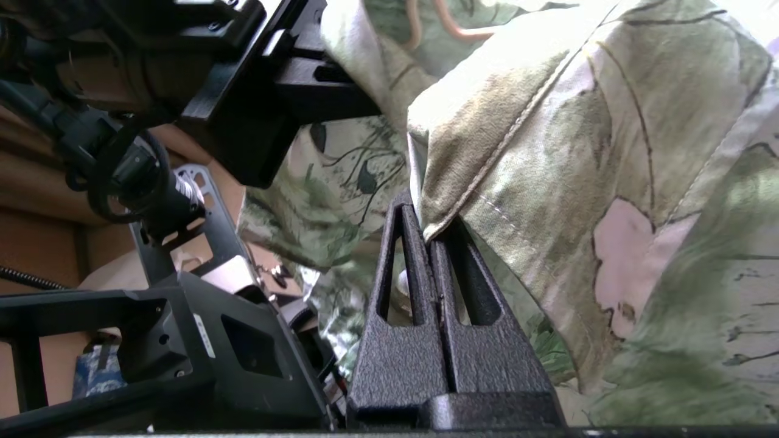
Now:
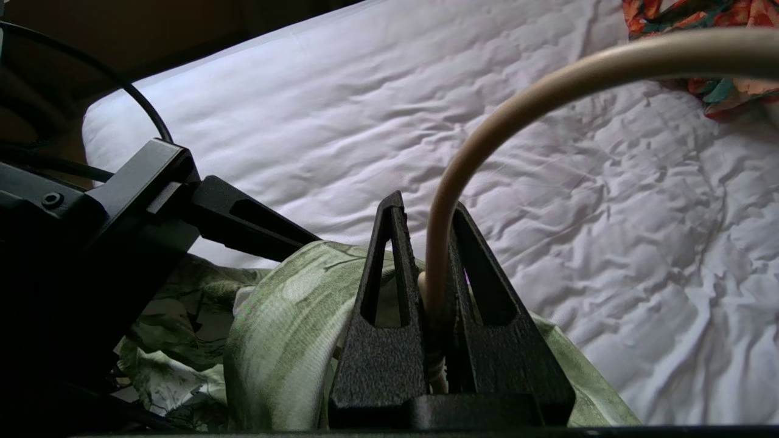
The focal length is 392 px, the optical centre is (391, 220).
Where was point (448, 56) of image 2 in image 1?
out of view
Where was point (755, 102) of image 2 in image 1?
out of view
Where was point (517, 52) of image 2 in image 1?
out of view
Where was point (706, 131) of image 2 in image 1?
out of view
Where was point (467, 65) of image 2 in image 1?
out of view
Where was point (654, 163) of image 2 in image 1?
out of view
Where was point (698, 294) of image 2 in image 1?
out of view
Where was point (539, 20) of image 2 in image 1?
out of view
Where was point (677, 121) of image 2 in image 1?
out of view
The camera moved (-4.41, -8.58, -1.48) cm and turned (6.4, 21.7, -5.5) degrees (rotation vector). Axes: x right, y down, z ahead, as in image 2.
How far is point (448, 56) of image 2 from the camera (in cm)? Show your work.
Same point in image 1: out of view, so can't triangulate
Depth by eye ~ 70.0 cm
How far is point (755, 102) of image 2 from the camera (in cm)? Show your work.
Same point in image 1: out of view, so can't triangulate
Depth by eye ~ 69.0 cm
